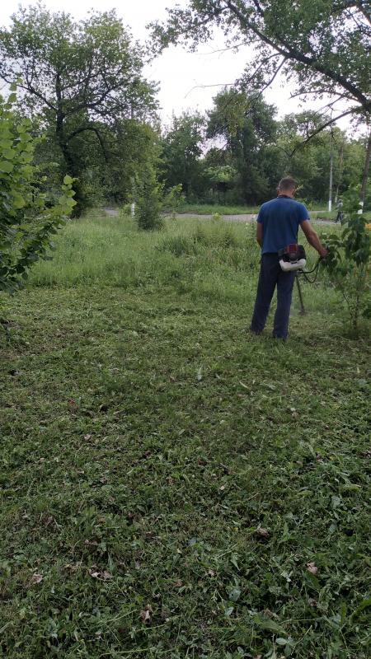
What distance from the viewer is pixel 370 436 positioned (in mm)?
3516

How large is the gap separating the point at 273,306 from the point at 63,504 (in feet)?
16.1

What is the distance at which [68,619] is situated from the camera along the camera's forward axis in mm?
2117

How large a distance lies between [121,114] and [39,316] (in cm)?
1825

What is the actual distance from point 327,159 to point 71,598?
3146 centimetres

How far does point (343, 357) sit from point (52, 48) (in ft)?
71.9

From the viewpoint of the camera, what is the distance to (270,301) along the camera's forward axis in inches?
222

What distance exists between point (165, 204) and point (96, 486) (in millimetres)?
11924

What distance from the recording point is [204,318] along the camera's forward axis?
21.4ft

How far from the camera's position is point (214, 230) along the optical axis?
35.8ft

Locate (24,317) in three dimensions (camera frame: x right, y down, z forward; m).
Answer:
(-2.23, -0.17, 6.16)

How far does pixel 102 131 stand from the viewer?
21.5m

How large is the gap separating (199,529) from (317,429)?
1430 mm

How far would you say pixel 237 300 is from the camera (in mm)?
7312

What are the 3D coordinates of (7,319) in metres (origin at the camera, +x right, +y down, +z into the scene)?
(-2.38, -0.14, 5.93)

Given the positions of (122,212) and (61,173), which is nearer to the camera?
(122,212)

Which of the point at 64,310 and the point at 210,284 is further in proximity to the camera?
the point at 210,284

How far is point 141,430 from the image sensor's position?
12.0 feet

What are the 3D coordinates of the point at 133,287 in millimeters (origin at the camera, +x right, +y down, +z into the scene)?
(-917, -756, 7914)

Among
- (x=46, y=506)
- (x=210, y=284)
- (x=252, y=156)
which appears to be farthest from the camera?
(x=252, y=156)

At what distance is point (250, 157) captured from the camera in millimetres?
29688

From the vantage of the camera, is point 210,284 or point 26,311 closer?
point 26,311

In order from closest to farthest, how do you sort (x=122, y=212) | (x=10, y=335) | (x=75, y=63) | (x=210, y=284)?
(x=10, y=335)
(x=210, y=284)
(x=122, y=212)
(x=75, y=63)
